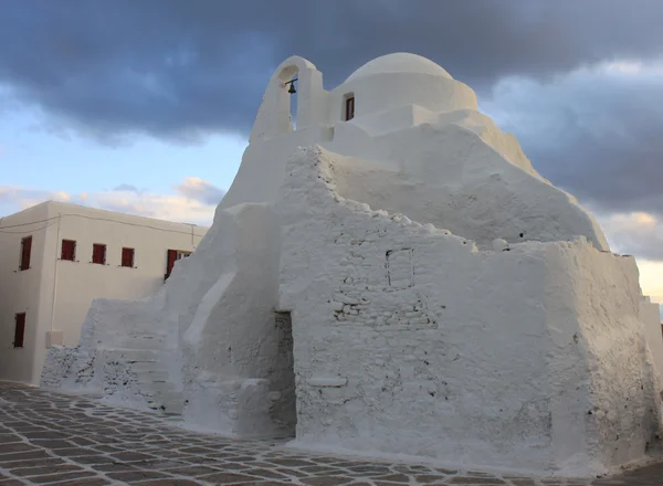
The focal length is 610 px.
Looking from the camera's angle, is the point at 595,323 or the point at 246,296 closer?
the point at 595,323

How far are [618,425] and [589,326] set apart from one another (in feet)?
3.74

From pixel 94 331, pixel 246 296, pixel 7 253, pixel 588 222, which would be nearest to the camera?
pixel 588 222

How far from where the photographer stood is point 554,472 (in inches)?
243

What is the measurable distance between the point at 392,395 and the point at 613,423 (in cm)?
248

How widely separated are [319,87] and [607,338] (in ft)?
25.5

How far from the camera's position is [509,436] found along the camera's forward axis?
21.4 feet

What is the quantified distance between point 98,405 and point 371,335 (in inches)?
252

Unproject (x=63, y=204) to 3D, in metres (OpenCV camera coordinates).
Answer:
(-7.86, -1.12, 17.89)

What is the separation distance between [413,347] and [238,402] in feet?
10.1

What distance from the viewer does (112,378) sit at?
12148mm

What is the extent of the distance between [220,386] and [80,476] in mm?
3436

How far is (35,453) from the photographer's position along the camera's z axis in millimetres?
7012

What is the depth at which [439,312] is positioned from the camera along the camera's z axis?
7.27 meters

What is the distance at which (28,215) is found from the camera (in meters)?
18.4

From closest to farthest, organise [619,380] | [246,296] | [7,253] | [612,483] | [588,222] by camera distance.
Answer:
[612,483]
[619,380]
[588,222]
[246,296]
[7,253]

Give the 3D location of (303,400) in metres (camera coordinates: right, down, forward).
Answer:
(-0.39, 2.18, 8.45)

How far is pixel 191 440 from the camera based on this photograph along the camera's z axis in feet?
27.3

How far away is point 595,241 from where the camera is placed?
27.5 ft

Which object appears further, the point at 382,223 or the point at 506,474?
the point at 382,223

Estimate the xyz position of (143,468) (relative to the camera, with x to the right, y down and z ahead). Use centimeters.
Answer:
(-197, 236, 638)

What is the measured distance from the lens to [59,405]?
1135 centimetres

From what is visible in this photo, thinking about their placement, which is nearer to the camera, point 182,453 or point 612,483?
point 612,483
